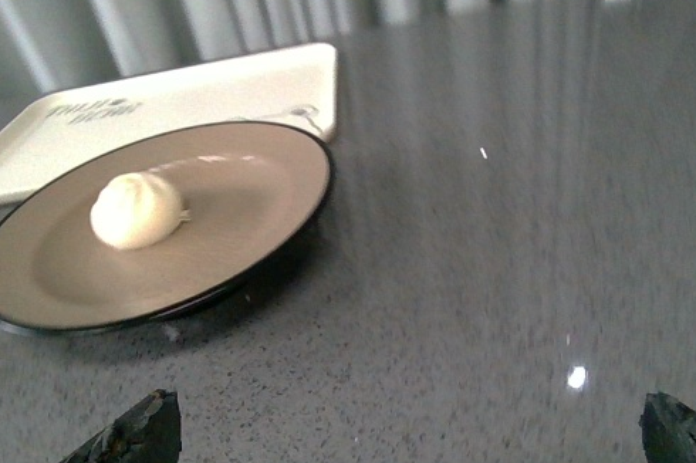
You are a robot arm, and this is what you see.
If I poke the cream tray at (183, 102) on its right side, will it slide toward the centre of the photo?
no
Once the photo is flipped left to right, which side of the frame holds the grey-brown plate at (240, 205), right or left?
right
